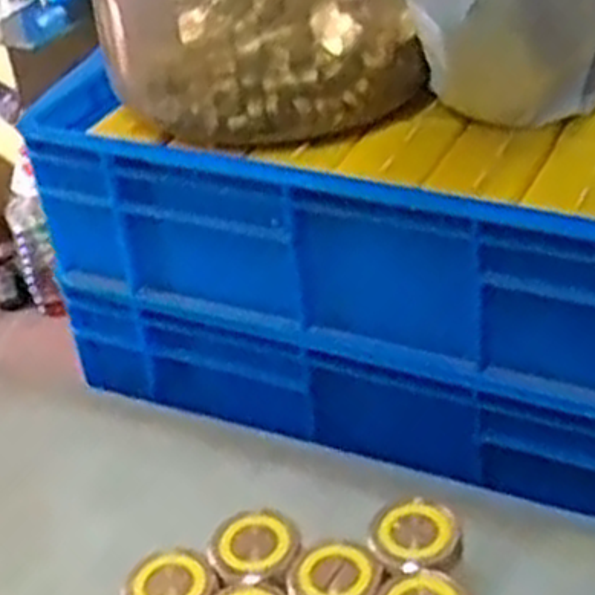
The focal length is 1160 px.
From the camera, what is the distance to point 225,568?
0.529 meters

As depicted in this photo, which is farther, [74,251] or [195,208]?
[74,251]

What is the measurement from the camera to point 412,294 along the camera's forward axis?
2.051 feet

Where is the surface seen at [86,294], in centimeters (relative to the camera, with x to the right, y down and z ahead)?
(-13.7, -0.3, 75.2)

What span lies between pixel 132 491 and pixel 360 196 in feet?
0.703

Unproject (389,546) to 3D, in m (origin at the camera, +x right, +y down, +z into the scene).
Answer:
(0.041, 0.110, 0.522)

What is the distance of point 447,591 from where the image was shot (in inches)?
19.66

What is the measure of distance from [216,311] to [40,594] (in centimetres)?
19.0

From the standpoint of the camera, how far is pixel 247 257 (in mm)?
668

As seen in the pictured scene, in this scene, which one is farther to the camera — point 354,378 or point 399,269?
point 354,378

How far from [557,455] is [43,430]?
30.4cm

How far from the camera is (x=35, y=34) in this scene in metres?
2.053

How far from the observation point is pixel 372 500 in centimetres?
65.3

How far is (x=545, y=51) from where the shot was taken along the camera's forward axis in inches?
23.79

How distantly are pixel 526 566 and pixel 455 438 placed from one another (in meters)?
0.091

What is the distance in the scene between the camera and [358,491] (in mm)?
656

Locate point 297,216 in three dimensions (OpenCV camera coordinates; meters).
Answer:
(0.000, -0.044, 0.629)

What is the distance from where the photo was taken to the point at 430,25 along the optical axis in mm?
557

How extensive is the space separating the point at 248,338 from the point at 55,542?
0.527ft

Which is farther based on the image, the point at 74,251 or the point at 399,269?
the point at 74,251

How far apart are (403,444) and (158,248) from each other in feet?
0.621
